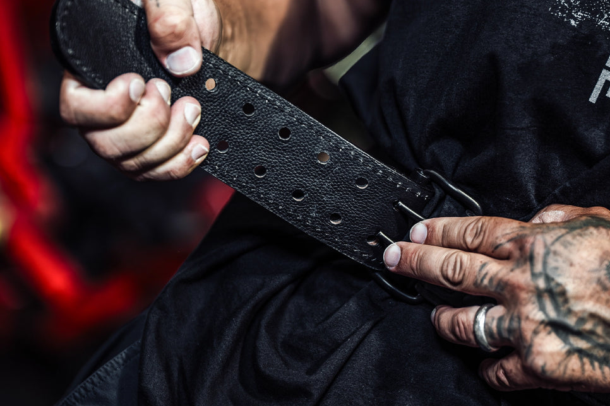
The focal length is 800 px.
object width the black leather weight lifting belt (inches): 2.5
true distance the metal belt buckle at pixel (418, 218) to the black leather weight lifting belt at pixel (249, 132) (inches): 4.8
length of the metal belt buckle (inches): 3.3
